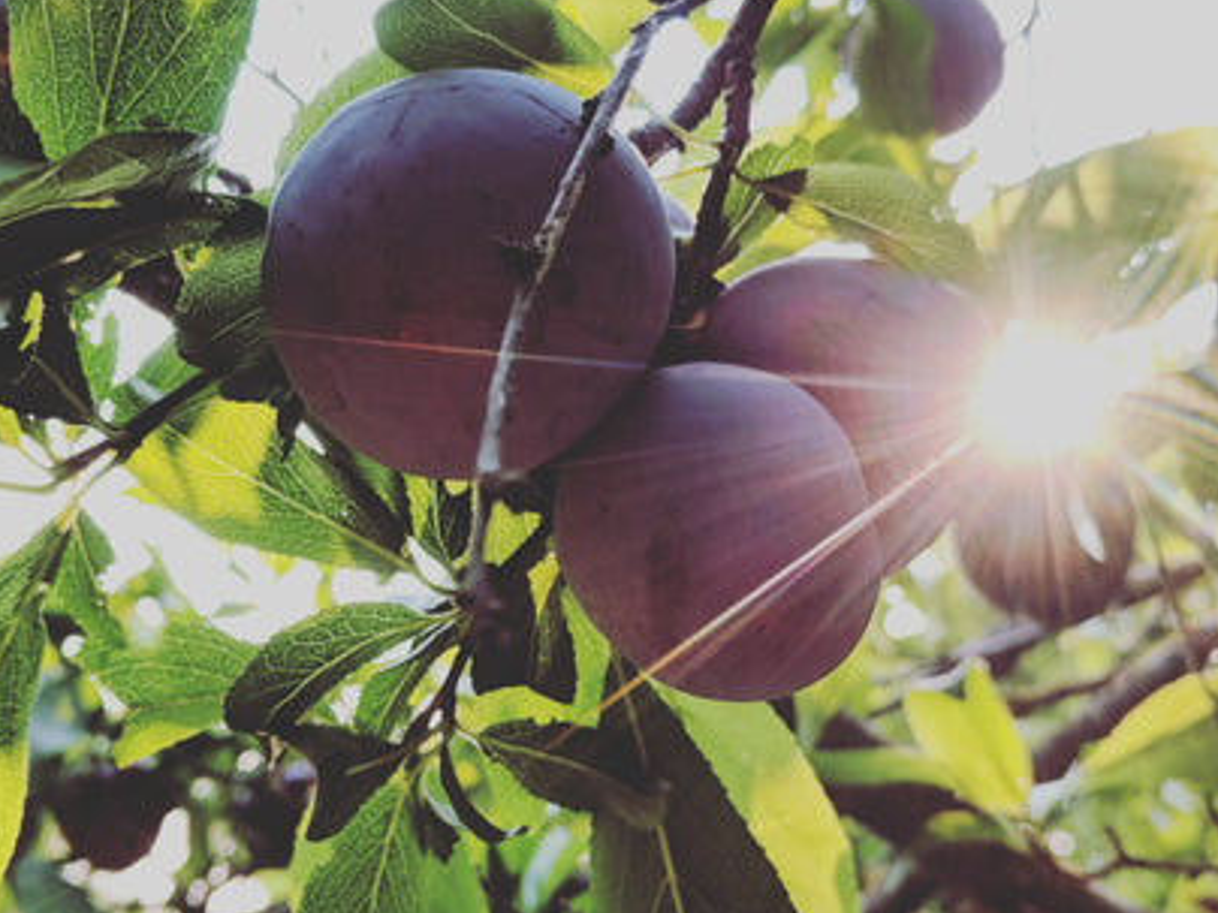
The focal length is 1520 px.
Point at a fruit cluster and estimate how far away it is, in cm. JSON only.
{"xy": [601, 402], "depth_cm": 18.8}
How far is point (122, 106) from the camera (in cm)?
19.6
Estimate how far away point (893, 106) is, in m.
0.311
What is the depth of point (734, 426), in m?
0.187
